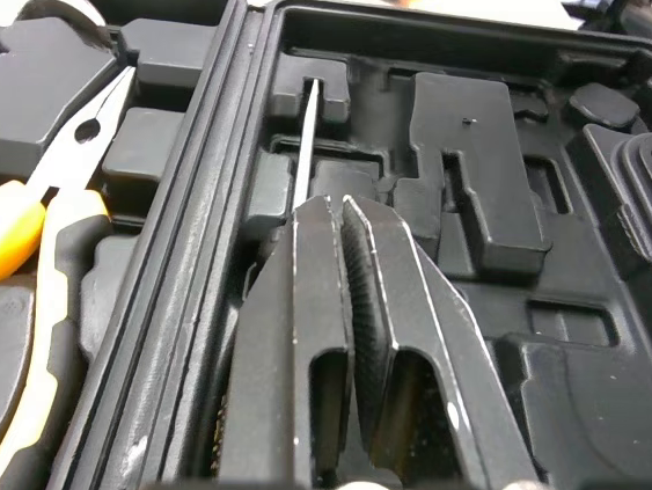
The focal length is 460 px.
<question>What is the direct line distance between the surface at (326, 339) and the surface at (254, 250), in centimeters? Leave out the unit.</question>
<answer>8.6</answer>
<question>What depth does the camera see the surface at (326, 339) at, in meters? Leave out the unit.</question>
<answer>0.059</answer>
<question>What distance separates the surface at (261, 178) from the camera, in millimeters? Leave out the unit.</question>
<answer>152</answer>
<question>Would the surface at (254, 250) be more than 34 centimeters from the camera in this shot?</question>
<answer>no</answer>
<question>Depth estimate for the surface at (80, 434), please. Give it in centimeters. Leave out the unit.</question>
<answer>9.1</answer>
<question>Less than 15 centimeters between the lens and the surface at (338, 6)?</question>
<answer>no</answer>
